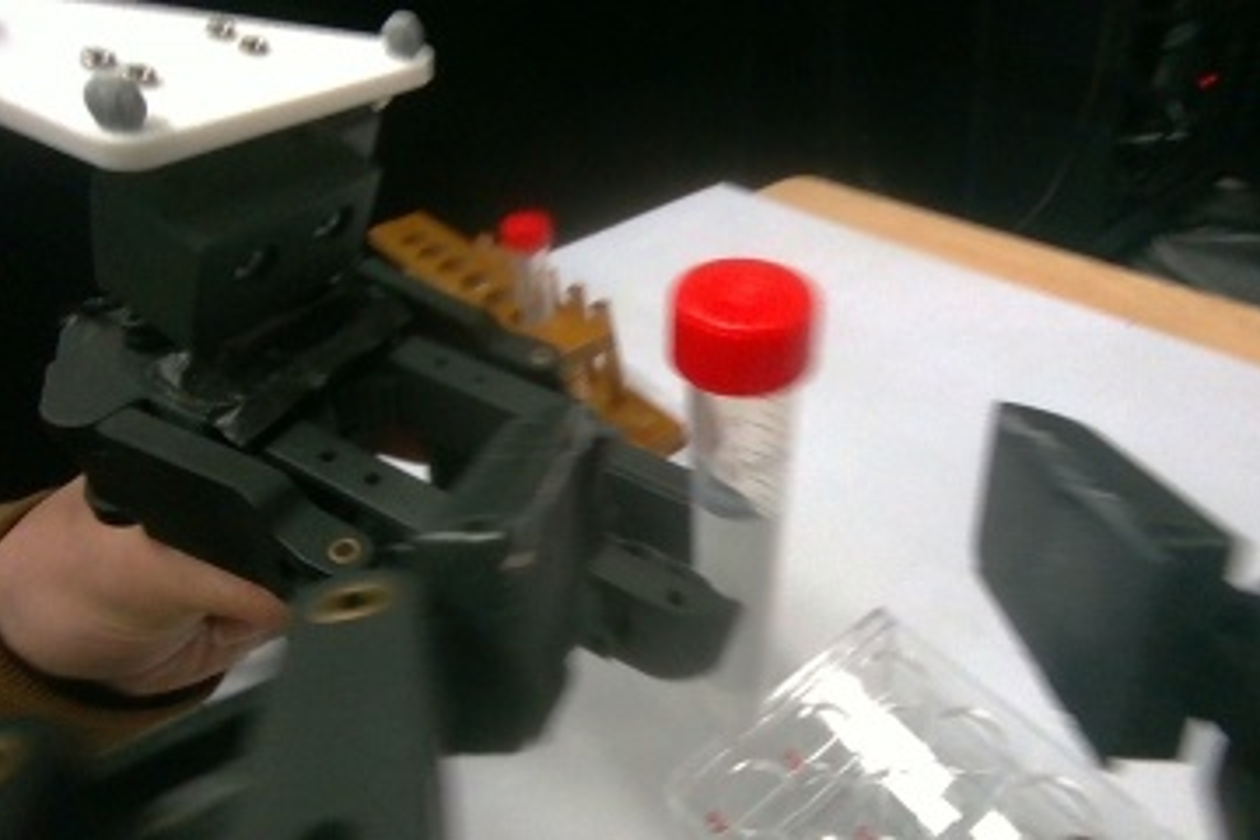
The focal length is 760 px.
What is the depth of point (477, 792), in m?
0.264
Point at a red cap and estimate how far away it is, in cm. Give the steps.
Position in the image: (743, 299)
Edge pixels: (673, 327), (810, 327)
Size in the image = 810 - 673 = 137 px
Physical size ≈ 1.9 cm
Distance from the camera = focal length * physical size / size in the image = 760 * 1.9 / 137 = 10.5 cm
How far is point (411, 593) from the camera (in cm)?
6.8
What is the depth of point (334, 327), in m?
0.164
